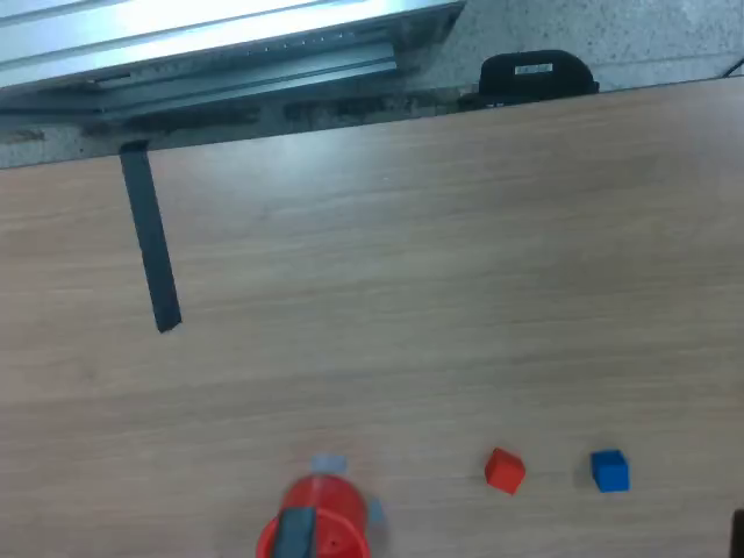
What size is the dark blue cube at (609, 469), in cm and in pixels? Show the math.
Actual size ≈ 3.6 cm
Edges: (608, 450), (612, 491)
Apparent size = √((612 − 608)² + (491 − 450)²) = 41 px
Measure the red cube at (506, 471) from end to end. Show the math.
Actual size ≈ 3.2 cm
Edges: (487, 462), (522, 479)
Apparent size = √((522 − 487)² + (479 − 462)²) = 39 px
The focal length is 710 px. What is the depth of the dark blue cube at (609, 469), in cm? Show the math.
Distance = focal length × actual size ÷ apparent size = 710 × 3.6 ÷ 41 = 62.3 cm
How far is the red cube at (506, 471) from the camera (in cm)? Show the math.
Distance = focal length × actual size ÷ apparent size = 710 × 3.2 ÷ 39 = 58.3 cm
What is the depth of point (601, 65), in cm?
141.5
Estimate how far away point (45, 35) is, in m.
0.563
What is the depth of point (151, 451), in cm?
66.2
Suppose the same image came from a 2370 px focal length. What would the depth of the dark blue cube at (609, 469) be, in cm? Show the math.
Distance = focal length × actual size ÷ apparent size = 2370 × 3.6 ÷ 41 = 208.1 cm
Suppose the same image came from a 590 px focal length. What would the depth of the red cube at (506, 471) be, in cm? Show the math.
Distance = focal length × actual size ÷ apparent size = 590 × 3.2 ÷ 39 = 48.4 cm
